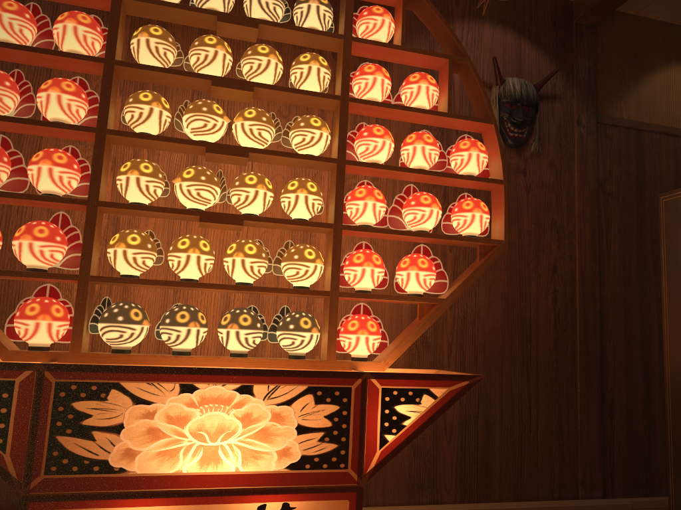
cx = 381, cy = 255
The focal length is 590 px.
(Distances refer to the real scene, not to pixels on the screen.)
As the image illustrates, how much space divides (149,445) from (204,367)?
24 cm

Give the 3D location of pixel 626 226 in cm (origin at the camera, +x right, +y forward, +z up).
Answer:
(125, 300, 14)

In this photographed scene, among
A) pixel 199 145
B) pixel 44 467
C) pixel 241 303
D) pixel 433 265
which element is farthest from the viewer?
pixel 241 303

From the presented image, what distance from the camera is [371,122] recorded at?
267cm

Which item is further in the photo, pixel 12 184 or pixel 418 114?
pixel 418 114

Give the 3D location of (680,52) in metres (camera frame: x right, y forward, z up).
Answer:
(1.65, 3.25, 1.12)

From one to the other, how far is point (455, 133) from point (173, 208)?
147cm

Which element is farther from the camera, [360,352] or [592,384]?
[592,384]

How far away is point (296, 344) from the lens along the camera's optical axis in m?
1.82

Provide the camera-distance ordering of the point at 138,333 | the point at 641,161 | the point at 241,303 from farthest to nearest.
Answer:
the point at 641,161
the point at 241,303
the point at 138,333

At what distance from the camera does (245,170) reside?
2479 millimetres

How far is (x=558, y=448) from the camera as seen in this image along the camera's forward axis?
2.72 metres

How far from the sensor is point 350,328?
6.20 feet

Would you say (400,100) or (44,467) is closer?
(44,467)

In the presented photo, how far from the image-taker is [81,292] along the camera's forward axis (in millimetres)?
1671

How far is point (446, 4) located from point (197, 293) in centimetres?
181

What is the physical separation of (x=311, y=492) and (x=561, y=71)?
7.83 feet

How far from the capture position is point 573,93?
3.01 m

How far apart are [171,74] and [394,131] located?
1127mm

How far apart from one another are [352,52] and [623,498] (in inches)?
91.3

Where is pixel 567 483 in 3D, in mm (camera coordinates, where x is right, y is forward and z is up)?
(857, 2708, -1052)

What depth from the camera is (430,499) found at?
8.25 ft

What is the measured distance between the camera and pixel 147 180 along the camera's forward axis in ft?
5.76
